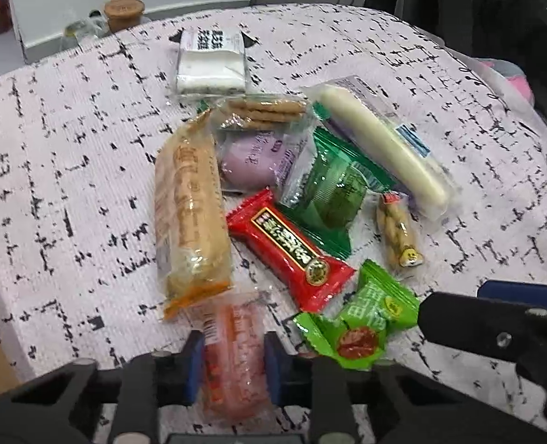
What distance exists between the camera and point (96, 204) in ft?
0.615

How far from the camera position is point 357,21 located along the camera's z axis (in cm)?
36.1

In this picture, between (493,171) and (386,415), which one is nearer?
(386,415)

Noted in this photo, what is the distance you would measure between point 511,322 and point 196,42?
0.262 meters

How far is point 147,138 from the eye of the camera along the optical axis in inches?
8.57

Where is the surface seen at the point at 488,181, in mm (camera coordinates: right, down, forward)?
(177, -37, 248)

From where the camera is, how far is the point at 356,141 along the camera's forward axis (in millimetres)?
238

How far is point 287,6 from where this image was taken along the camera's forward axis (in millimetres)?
367

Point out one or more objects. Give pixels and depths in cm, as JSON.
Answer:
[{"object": "table", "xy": [51, 187], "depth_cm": 18.8}, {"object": "pink snack", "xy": [234, 366], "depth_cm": 12.5}]

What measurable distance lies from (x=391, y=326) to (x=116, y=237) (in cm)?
15.1

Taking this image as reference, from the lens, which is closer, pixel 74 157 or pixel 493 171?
pixel 74 157

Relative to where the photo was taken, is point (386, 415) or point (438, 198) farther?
point (438, 198)

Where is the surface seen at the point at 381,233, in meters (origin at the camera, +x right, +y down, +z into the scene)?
(0.066, 0.006, 0.206)

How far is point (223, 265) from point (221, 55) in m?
0.171

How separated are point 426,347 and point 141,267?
163 mm

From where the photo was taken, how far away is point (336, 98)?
0.765ft

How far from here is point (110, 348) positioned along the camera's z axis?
0.147 metres

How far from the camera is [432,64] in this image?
0.341 meters
